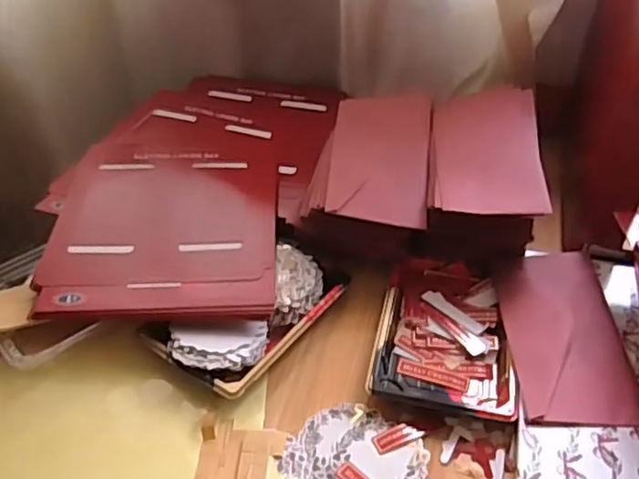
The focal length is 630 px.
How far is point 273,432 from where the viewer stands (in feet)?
1.561

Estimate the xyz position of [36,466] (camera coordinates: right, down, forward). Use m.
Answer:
(-0.207, 0.166, 0.458)

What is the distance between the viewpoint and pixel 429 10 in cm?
69.5

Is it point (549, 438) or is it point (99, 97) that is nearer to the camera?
point (549, 438)

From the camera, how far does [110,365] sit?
1.738 ft

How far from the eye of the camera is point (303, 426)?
1.572ft

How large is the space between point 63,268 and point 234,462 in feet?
0.750

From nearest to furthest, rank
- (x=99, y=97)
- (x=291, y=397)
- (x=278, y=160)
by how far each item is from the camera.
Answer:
(x=291, y=397)
(x=278, y=160)
(x=99, y=97)

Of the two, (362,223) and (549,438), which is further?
(362,223)

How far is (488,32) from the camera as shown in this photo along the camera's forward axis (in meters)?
0.688

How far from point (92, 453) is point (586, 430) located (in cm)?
36.1

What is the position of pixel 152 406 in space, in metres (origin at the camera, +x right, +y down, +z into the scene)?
(-0.132, 0.133, 0.498)

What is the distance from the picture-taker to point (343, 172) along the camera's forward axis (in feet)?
1.928

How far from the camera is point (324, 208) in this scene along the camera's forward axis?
0.552m

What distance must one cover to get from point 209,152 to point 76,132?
1.023ft

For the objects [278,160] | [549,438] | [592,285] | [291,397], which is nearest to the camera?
[549,438]

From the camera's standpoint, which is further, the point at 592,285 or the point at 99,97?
the point at 99,97

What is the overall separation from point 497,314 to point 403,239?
0.349 ft

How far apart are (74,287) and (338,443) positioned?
0.256 m

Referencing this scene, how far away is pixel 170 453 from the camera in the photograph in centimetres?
46.1

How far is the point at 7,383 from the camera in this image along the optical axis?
51.0cm

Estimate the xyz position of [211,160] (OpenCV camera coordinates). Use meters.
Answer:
(-0.119, -0.086, 0.687)

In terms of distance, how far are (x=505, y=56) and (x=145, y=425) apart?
0.519 m
